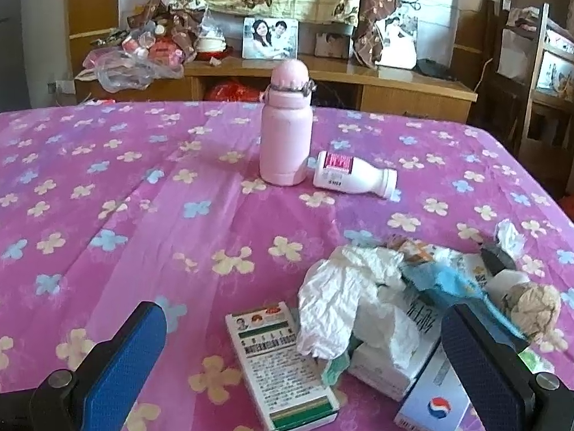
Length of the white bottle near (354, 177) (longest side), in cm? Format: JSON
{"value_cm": 11.3}
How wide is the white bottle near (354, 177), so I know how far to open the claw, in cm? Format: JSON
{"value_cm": 4.8}
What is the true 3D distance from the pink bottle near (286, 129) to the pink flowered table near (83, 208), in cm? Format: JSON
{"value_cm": 29.6}
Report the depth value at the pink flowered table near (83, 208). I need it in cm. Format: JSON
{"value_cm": 40.5}
